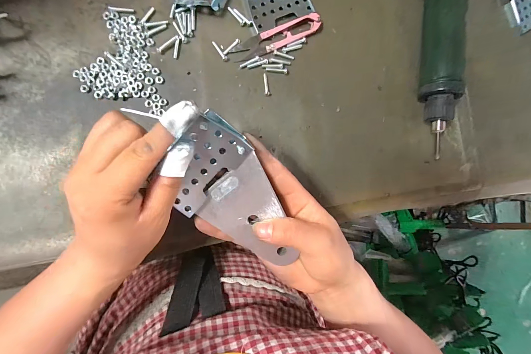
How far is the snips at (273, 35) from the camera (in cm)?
27.4
